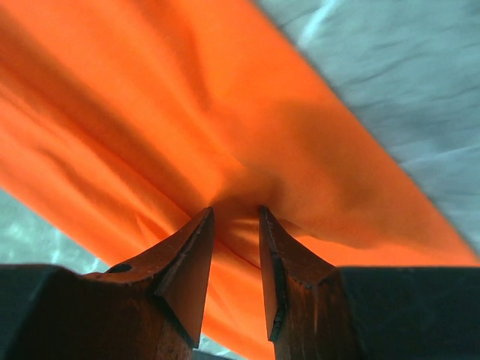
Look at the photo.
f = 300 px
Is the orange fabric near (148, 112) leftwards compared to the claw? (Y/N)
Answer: Y
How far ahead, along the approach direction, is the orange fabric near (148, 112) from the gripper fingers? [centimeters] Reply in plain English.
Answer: Ignoring sideways offset, the orange fabric near (148, 112) is ahead of the fingertips along the approach axis by 1.9 cm.
